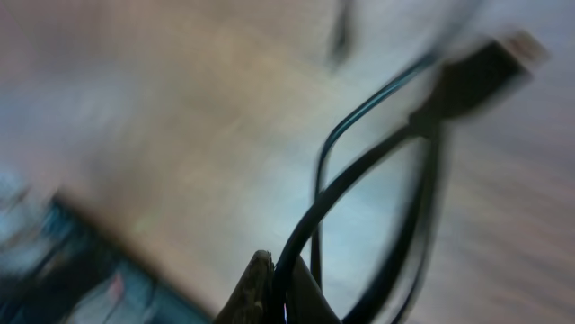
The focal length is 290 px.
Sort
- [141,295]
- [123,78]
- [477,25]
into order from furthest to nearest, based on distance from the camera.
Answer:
[141,295], [123,78], [477,25]

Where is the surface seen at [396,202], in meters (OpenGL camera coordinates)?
(0.097, -0.036, -0.252)

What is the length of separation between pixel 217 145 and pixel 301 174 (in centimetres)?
9.9

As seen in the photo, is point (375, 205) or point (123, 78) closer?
point (375, 205)

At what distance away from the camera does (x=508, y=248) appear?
22.6 cm

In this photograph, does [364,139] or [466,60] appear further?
[364,139]

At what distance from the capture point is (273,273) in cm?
7.7

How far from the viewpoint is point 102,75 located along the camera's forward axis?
36.0 centimetres

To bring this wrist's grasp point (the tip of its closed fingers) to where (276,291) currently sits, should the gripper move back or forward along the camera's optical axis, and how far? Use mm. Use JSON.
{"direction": "back", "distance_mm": 23}

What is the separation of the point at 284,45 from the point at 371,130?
105 mm

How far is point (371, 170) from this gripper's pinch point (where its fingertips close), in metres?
0.177

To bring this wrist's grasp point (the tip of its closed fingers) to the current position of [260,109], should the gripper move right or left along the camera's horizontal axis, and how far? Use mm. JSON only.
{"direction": "left", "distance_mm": 24}

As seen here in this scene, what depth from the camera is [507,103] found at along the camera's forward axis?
0.199 meters

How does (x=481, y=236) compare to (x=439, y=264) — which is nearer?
(x=481, y=236)

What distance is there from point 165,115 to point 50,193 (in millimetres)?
346

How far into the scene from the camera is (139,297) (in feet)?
1.487

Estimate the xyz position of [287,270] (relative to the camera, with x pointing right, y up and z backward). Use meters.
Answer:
(0.001, -0.030, -0.079)

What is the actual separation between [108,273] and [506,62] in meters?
0.553

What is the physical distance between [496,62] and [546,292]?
18.1 centimetres

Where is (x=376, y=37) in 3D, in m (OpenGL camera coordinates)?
(0.070, 0.093, -0.220)

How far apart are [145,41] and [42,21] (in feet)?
0.598

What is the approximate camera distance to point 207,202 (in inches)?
13.81

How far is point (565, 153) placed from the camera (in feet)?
0.637

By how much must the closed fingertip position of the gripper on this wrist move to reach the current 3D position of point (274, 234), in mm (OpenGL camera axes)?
(-11, -46, -227)

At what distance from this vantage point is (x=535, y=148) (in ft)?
0.655

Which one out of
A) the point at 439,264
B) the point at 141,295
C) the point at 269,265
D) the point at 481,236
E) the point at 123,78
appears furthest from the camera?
the point at 141,295

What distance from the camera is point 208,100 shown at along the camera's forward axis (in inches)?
11.94
